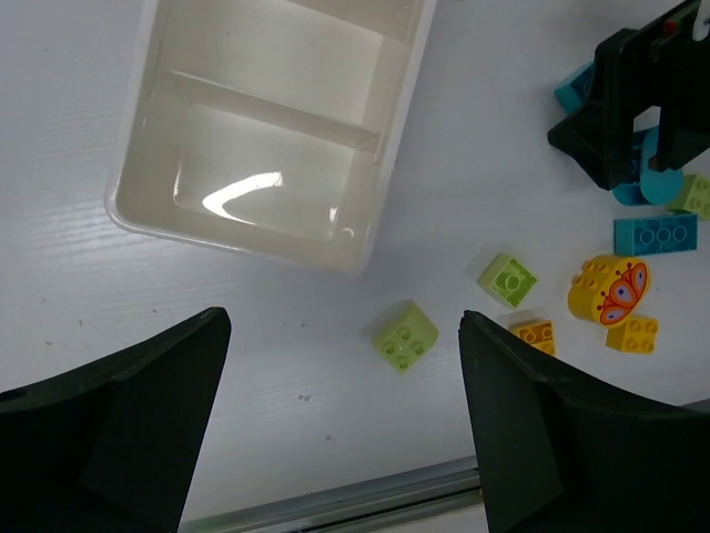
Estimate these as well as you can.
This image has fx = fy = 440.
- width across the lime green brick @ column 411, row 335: 47 mm
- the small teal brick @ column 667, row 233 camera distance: 363 mm
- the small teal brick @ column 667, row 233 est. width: 31 mm
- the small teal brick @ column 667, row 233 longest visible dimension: 68 mm
